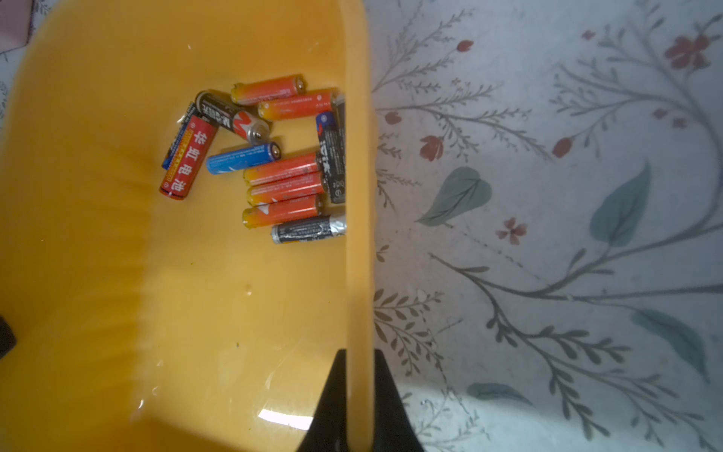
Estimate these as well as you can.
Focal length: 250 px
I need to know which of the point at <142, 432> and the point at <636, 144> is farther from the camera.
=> point at <142, 432>
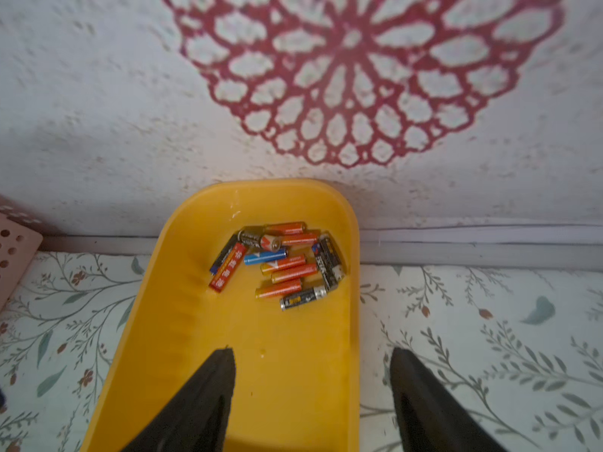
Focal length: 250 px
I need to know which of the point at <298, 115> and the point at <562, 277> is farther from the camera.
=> point at <562, 277>
